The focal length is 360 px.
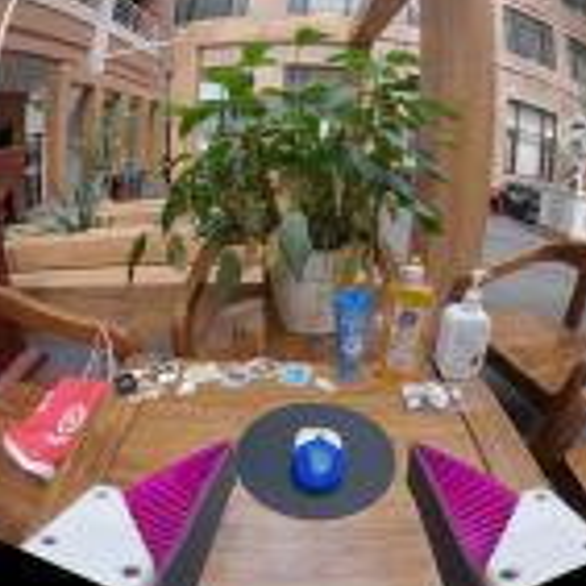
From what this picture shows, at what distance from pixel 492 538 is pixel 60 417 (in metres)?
0.851

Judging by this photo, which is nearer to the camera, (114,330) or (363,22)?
(114,330)

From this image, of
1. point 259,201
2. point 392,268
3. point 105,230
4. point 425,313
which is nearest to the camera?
point 425,313

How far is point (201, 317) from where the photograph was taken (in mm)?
1614

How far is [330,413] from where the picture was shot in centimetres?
52.6

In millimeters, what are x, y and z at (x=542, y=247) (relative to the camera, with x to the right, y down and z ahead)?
(1016, -206, 1232)

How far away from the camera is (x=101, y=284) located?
1687 mm

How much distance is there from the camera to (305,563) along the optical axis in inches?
11.77

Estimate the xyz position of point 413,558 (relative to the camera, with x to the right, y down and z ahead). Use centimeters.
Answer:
(12.3, 28.1, 29.2)

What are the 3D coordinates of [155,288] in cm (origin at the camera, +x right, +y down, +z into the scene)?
(-65.8, -2.7, 166.0)

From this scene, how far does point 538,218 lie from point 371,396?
641.4 cm

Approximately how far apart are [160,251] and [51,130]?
14.224ft

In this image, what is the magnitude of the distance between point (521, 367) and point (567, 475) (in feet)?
1.341

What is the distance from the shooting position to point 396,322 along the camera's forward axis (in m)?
0.566

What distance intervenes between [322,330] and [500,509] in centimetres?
100.2

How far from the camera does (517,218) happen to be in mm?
5763

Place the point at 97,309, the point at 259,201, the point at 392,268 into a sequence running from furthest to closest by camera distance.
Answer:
the point at 97,309, the point at 392,268, the point at 259,201

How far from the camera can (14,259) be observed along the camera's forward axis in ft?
7.057

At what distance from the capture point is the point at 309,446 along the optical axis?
40.7 cm

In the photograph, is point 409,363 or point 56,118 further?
point 56,118

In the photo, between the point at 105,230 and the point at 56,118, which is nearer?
the point at 105,230

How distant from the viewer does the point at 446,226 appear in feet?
5.119

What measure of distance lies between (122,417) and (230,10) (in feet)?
25.554
